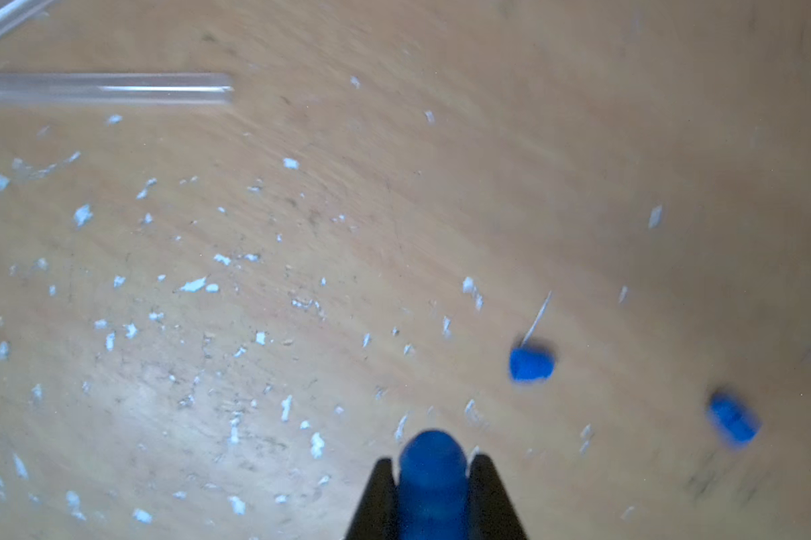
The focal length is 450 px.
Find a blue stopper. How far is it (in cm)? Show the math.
Location: (433, 504)
Endpoints: (398, 505), (467, 505)
Span in the image = 467 - 398 = 69 px
Real span ~ 1.2 cm
Distance = focal length * real span / span in the image = 450 * 1.2 / 69 = 7.8 cm
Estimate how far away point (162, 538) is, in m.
0.235
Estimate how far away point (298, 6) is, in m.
0.262
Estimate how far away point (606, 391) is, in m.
0.244
